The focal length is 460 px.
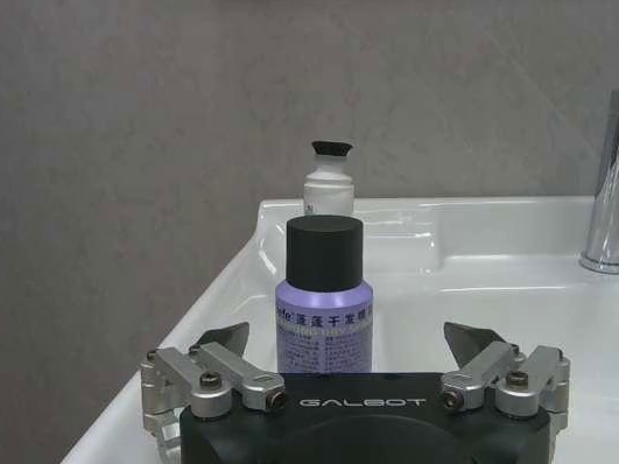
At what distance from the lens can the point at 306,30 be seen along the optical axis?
54.6cm

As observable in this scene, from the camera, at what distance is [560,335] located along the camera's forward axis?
1.507 feet

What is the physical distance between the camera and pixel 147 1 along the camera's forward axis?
1.831 ft

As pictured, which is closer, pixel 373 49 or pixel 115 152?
pixel 373 49

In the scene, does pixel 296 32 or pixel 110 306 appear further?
pixel 110 306

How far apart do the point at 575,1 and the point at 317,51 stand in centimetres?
30.1

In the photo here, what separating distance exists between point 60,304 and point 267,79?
1.440 ft

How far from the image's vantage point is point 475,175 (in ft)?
1.858

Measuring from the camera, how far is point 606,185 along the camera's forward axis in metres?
0.477

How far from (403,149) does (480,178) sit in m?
0.104

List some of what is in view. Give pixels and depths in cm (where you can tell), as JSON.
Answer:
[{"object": "purple bottle", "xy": [324, 297]}, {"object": "washbasin", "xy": [498, 274], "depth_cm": 50.3}]

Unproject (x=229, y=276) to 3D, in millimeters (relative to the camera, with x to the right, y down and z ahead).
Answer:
(-66, 37, 382)

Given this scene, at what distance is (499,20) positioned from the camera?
0.521 metres

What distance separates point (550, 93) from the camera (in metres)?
0.534

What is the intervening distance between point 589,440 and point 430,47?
1.462 feet

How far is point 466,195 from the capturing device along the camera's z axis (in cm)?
57.4

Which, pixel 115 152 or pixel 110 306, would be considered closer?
pixel 115 152

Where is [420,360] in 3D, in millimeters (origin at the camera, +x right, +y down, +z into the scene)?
(107, 124, 439)
